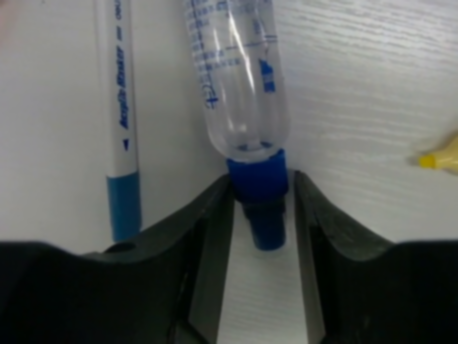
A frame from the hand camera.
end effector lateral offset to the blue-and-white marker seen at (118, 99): left 5.9 centimeters
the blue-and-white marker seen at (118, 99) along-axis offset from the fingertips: 2.0 centimeters
